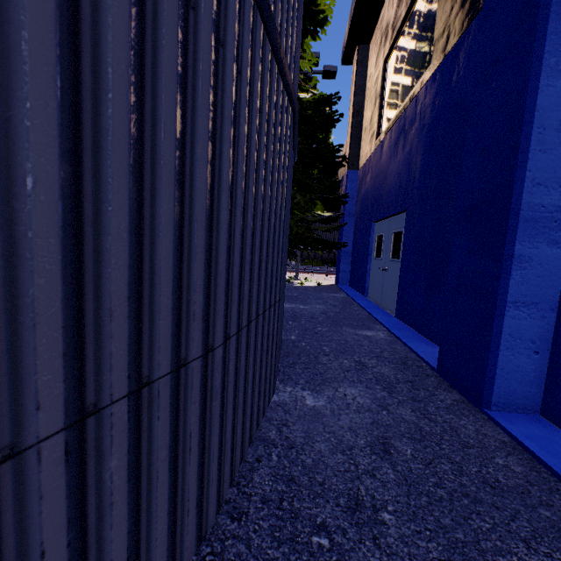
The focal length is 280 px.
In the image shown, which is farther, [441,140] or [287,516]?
[441,140]

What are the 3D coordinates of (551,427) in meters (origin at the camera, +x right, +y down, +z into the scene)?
(2.40, 1.30, 2.49)

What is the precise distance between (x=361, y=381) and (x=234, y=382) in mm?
2108

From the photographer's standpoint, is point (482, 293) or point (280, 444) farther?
point (482, 293)

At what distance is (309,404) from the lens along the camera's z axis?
270cm

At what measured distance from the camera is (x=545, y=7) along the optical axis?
92.2 inches

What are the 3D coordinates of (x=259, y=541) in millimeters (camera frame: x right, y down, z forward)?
(-108, 1308, 1407)

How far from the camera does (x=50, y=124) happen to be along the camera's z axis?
0.62m

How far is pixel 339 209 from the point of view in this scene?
2609 centimetres

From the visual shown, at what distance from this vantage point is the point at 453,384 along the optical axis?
3240 mm

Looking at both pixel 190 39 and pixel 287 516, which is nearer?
pixel 190 39

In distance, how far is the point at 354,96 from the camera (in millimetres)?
11766

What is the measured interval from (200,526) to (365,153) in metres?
11.9

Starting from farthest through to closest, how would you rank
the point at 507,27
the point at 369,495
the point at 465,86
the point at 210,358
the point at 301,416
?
the point at 465,86, the point at 507,27, the point at 301,416, the point at 369,495, the point at 210,358

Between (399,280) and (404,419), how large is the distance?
4.47 meters

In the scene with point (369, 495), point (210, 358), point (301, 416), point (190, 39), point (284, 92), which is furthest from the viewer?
point (301, 416)

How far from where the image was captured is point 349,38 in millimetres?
11242

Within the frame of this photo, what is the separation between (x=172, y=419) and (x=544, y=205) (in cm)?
331

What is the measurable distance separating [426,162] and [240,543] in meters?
6.27

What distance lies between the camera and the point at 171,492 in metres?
1.12

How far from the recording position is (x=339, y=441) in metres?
2.20

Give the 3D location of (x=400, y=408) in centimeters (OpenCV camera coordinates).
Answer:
(117, 124, 274)

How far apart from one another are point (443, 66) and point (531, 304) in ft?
15.8
